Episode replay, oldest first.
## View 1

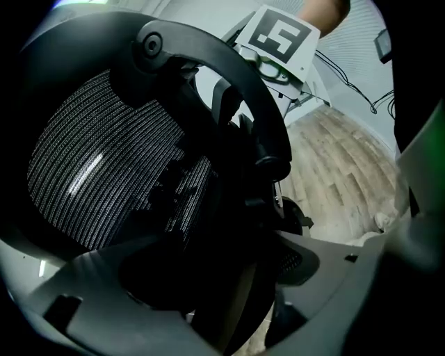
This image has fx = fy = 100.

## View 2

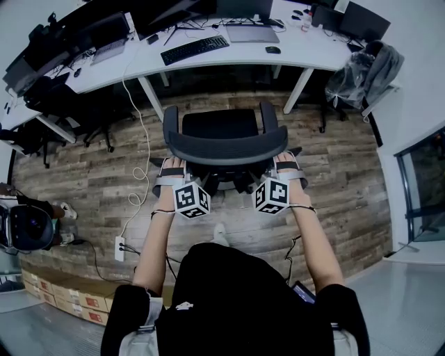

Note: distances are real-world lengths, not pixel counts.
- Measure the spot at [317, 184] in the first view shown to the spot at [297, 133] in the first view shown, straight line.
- around 0.98 meters
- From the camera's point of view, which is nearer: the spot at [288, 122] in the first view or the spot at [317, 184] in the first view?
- the spot at [317, 184] in the first view
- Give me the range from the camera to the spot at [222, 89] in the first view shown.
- around 0.13 meters
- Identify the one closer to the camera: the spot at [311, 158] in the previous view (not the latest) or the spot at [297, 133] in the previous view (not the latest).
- the spot at [311, 158] in the previous view (not the latest)
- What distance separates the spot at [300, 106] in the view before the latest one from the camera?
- around 1.52 meters
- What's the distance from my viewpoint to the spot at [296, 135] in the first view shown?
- around 1.37 meters
